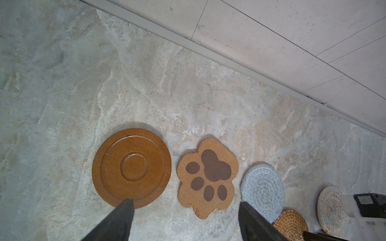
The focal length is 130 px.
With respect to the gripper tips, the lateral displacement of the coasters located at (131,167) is 8.4 cm to the left.
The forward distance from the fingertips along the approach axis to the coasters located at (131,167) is 9.1 cm.
